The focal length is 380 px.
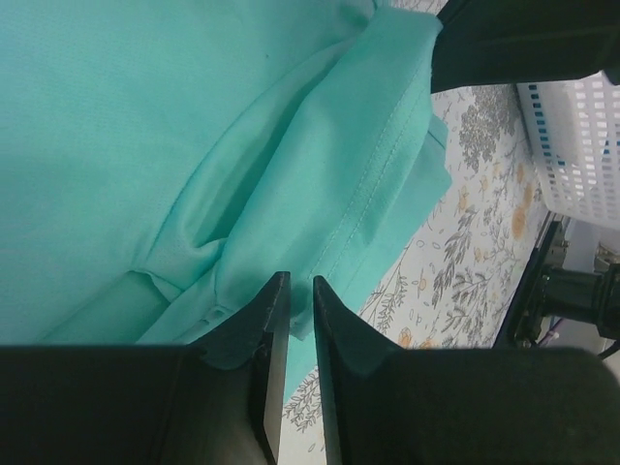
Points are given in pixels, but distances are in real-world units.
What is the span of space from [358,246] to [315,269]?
2.5cm

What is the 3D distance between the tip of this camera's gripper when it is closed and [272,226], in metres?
0.029

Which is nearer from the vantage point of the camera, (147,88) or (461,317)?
(147,88)

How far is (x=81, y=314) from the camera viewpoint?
138 mm

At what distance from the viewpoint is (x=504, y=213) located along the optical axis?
0.403 metres

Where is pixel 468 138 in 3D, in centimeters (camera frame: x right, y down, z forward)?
(14.7, -8.6, 33.3)

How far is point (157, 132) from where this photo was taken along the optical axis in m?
0.149

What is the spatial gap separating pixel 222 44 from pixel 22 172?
9.3 cm

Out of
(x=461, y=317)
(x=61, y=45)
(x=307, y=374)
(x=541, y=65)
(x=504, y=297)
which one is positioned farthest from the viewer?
(x=504, y=297)

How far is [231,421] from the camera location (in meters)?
0.055

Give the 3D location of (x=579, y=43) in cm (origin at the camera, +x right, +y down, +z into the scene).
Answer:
(10.9, -7.6, 14.8)

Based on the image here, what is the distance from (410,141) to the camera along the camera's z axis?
0.163m

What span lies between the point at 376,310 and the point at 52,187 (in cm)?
20.3

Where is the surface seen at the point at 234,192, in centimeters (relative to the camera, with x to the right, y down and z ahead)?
(-3.0, -2.0, 17.0)

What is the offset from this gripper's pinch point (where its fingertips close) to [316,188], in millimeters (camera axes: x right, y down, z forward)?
(8, -39, 21)

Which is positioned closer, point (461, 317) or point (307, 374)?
point (307, 374)

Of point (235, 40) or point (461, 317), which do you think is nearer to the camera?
point (235, 40)

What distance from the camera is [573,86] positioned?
34.1cm

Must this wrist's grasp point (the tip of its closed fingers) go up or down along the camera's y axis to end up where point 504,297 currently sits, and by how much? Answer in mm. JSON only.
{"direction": "down", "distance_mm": 51}

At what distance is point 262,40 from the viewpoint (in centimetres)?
17.5

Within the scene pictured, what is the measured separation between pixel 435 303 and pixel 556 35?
22.0 cm

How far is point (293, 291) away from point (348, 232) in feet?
0.117

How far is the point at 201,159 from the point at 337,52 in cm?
9.7

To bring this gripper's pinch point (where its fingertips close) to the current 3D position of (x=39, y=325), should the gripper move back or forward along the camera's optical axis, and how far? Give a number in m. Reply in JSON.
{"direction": "back", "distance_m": 0.021}

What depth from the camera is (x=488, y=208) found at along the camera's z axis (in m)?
0.375

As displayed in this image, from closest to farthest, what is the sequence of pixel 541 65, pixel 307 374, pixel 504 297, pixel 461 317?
1. pixel 541 65
2. pixel 307 374
3. pixel 461 317
4. pixel 504 297

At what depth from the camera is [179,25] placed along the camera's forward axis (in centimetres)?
15.0
